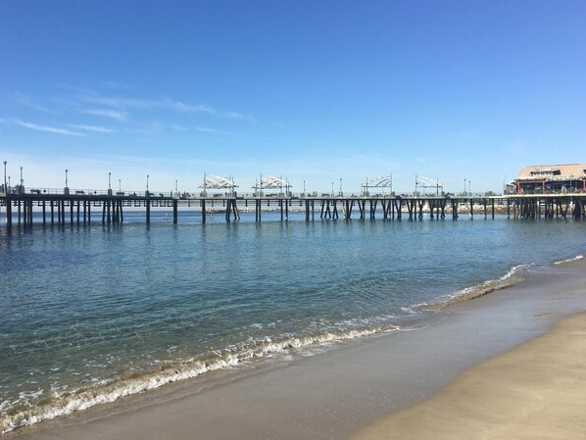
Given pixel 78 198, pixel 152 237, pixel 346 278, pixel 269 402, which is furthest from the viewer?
pixel 78 198

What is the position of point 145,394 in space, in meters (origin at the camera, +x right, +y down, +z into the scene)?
(-2.38, 2.82, 7.16)

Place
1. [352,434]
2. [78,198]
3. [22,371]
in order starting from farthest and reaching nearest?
[78,198] → [22,371] → [352,434]

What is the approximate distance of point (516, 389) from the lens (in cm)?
672

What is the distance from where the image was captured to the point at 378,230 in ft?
189

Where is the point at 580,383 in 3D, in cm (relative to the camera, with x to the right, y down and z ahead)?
(438, 250, 675)

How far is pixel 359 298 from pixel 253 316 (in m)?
4.39

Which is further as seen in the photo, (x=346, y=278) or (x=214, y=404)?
(x=346, y=278)

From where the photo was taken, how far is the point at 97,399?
22.8 ft

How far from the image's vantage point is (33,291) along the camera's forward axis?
16.7 metres

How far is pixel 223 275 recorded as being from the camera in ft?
67.1

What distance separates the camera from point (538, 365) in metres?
7.87

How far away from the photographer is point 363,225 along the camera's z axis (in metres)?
70.9

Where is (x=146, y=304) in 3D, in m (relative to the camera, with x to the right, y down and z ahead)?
(-4.78, 2.75, 14.43)

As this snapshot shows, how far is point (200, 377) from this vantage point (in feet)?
26.0

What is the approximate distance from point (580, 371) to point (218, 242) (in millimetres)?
35248

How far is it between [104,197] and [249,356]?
65582mm

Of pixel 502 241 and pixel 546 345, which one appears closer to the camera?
pixel 546 345

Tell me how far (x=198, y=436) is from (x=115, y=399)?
86.3 inches

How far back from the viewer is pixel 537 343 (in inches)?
369

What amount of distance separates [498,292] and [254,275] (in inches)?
403

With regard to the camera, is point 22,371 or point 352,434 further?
point 22,371

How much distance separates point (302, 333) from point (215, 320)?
8.77 feet
